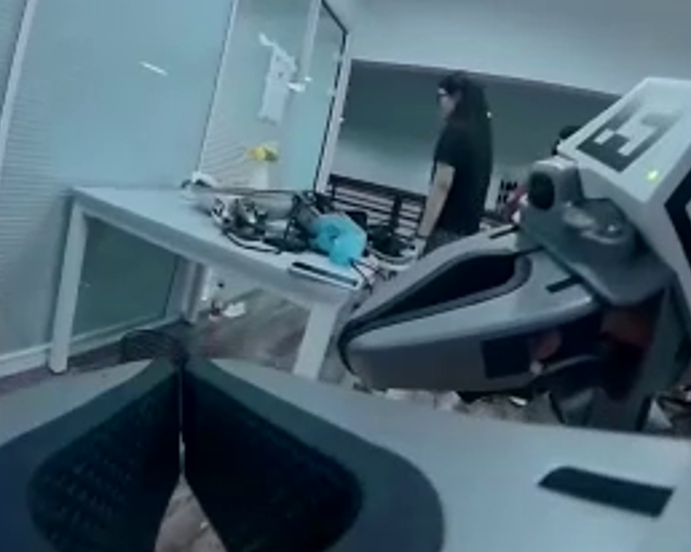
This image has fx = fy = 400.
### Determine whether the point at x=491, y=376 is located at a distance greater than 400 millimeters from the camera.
Nope

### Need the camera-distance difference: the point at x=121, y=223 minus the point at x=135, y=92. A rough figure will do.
-167 millimeters

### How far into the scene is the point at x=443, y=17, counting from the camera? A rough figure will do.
3217 millimeters

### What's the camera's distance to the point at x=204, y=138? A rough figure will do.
1788 millimeters

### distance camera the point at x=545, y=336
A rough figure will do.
186 millimeters

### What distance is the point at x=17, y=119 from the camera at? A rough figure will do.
849 millimeters

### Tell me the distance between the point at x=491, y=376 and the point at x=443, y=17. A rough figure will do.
3830 millimeters

